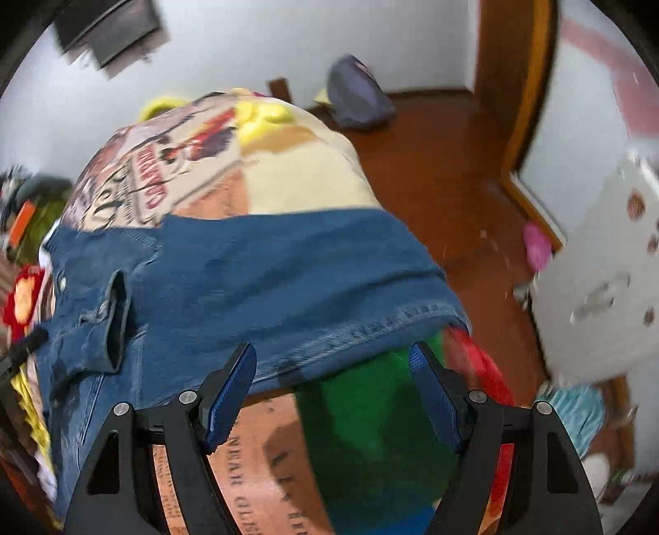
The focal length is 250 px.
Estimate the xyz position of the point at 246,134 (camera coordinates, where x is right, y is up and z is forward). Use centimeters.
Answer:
(-14.3, 23.9, 35.7)

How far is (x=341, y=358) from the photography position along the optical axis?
150mm

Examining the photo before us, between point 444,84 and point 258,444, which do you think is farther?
point 444,84

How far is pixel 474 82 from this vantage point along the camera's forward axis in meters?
1.230

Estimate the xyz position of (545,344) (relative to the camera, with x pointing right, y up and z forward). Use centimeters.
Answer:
(65.7, -20.6, 55.7)

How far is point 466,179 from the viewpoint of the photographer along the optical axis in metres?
0.974

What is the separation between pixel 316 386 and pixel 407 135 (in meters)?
1.385

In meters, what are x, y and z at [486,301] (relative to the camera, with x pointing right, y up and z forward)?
(0.502, -0.078, 0.717)

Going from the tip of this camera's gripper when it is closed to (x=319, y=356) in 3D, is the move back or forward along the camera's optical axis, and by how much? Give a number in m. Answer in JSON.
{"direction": "forward", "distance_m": 0.021}

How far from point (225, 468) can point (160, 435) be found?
0.312ft

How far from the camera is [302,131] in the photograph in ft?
1.055

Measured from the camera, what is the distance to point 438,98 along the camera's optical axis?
1.394 metres

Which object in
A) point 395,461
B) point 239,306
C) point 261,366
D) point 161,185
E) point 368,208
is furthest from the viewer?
point 161,185

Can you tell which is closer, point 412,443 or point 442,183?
point 412,443

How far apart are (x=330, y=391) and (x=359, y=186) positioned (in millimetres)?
204

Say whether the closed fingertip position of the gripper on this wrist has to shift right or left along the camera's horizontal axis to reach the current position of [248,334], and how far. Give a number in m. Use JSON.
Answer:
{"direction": "left", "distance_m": 0.058}

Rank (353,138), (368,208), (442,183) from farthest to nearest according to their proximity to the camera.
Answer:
(353,138) → (442,183) → (368,208)

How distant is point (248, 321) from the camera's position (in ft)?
0.559

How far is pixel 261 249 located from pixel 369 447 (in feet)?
0.551

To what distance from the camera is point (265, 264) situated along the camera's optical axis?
19.6 centimetres

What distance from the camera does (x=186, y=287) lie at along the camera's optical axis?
182 mm

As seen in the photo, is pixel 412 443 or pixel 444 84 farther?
pixel 444 84

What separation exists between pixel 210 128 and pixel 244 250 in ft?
1.169

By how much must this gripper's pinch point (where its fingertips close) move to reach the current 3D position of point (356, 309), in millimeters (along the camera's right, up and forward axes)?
(15, 15, 42)

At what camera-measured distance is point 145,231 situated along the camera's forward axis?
254 mm

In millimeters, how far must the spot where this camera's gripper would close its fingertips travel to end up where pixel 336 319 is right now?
39

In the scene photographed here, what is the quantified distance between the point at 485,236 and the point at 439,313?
0.849 meters
